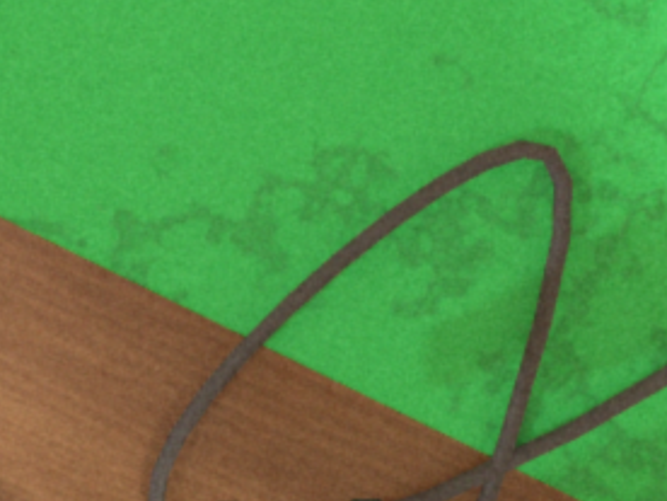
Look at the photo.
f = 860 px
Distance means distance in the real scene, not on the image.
As the crow flies, the spot at pixel <499, 446> to the spot at pixel <445, 44> is 90 mm.
As far as I can tell, the spot at pixel <445, 44> is 174 mm from the camera.
The spot at pixel <477, 419> lies at a distance from the spot at pixel <557, 279> of about 38 mm.
The real-world distance between the spot at pixel <479, 182> and the spot at pixel <457, 61> is approximately 26 mm.
The spot at pixel <499, 446> lies at roughly 198 mm from the camera.
The distance from the camera to the spot at pixel <479, 182> comes out to 183 mm.
The spot at pixel <457, 61> lies at roughly 175 mm from the camera.
